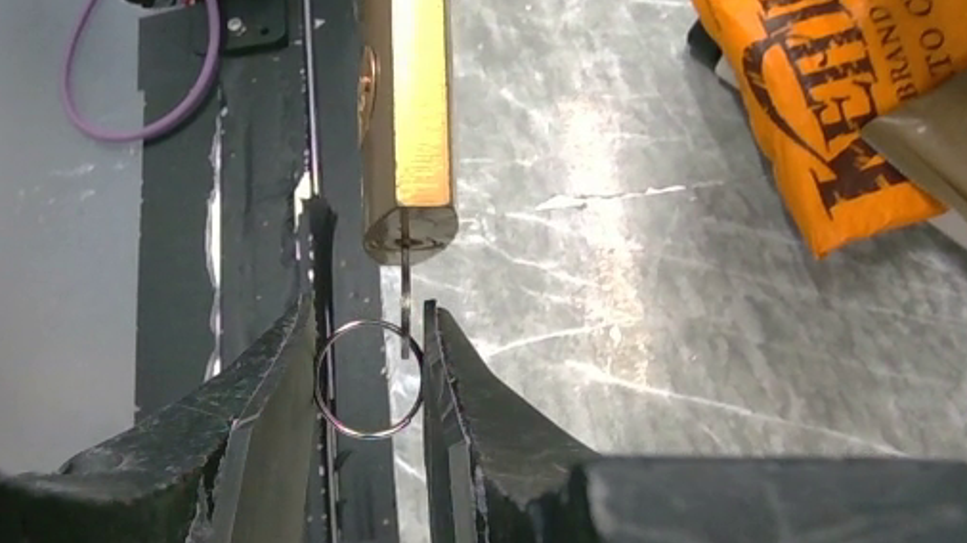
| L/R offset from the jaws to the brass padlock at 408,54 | right: 0.7cm |
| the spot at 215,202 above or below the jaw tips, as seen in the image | above |
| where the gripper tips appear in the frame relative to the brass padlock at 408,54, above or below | below |
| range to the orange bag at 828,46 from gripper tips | 36.4cm |
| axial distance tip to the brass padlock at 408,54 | 1.6cm |
